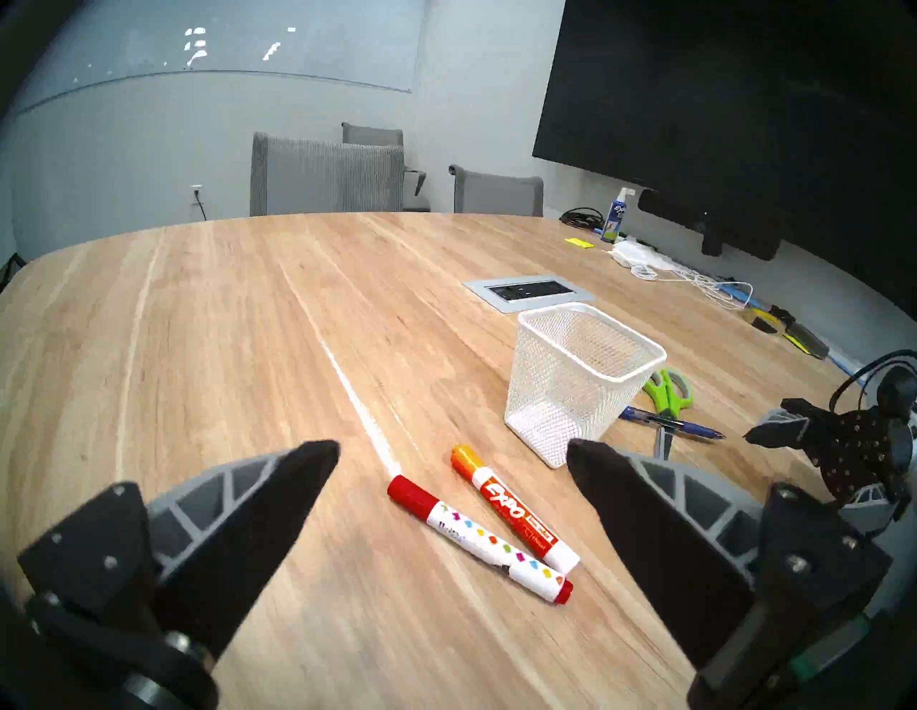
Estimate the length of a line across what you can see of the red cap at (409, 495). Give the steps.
Actual size: about 3.5 cm
Edge pixels: (390, 482), (431, 510)
Apparent size = sqrt((431 - 390)^2 + (510 - 482)^2) = 50 px
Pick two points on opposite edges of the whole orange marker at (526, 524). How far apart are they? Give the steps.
Actual size: about 11.8 cm
Edge pixels: (452, 450), (571, 569)
Apparent size = sqrt((571 - 452)^2 + (569 - 450)^2) = 168 px
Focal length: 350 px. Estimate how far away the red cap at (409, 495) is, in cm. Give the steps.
Distance from the camera = focal length * actual size / apparent size = 350 * 3.5 / 50 = 24.5 cm
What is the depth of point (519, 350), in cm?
28.3
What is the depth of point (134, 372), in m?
0.29
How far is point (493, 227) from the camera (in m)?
1.05
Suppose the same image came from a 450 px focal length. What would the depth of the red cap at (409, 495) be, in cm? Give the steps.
Distance from the camera = focal length * actual size / apparent size = 450 * 3.5 / 50 = 31.5 cm
